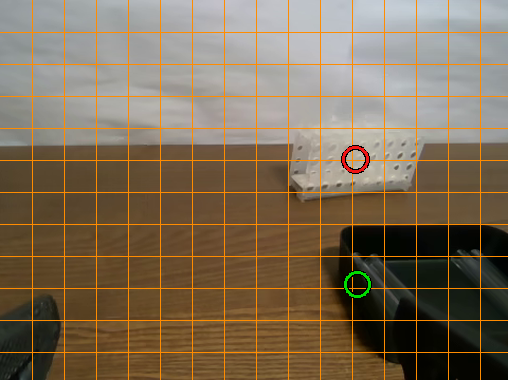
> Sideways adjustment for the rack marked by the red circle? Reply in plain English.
Roughly 16.6cm right for the rack marked by the red circle.
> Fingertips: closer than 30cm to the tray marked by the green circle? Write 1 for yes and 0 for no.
1
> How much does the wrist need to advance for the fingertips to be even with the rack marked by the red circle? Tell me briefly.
Still 36.3cm.
